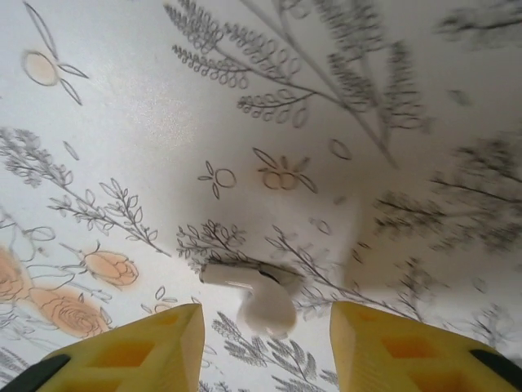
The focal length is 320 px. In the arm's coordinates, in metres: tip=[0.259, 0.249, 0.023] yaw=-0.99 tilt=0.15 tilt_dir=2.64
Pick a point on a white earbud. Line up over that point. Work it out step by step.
White earbud: at (259, 296)
Where the gripper would land: (270, 295)
Offset right in the picture ≈ -0.003 m
Offset up in the picture ≈ -0.001 m
Picture right, in the arm's axes = (cos(yaw), sin(yaw)) = (cos(-0.99), sin(-0.99)) = (0.549, -0.836)
Picture up, in the arm's axes = (-sin(yaw), cos(yaw)) = (0.836, 0.549)
Move = offset right · picture right + offset up · picture up = -0.003 · (0.549, -0.836) + (-0.001) · (0.836, 0.549) = (-0.002, 0.002) m
New position = tip + move = (0.259, 0.249) + (-0.002, 0.002) = (0.257, 0.251) m
Distance to move = √((-0.002)² + 0.002²) = 0.003 m
Lined up already (within 0.02 m)? 0.003 < 0.02, so yes
